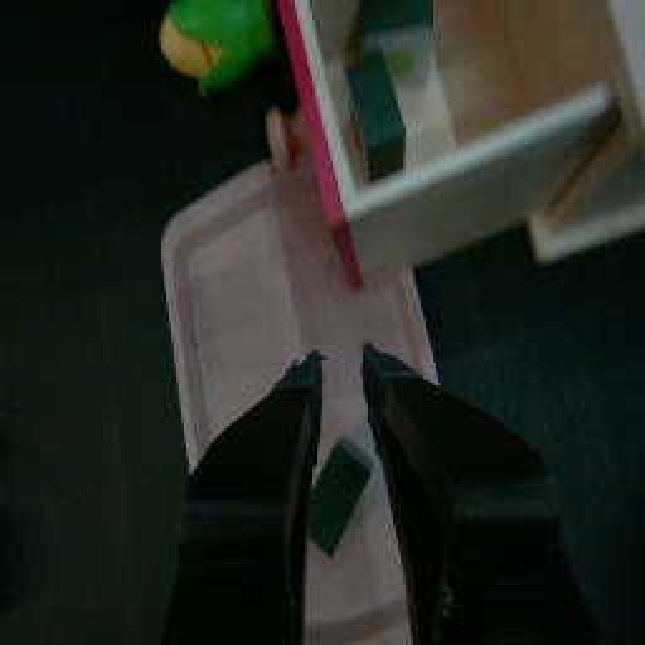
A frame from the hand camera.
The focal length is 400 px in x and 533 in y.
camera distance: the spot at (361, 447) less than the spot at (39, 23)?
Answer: yep
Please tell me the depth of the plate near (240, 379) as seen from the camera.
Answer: ~9.5 in
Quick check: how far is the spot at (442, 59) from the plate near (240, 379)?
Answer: ~7.3 in
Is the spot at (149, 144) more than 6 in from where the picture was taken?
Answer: yep
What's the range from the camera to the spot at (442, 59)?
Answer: ~9.1 in
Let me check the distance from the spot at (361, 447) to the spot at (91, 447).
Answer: ~6.8 in
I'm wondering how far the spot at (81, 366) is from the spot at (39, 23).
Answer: ~8.4 in
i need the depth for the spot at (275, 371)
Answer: ~9.3 in
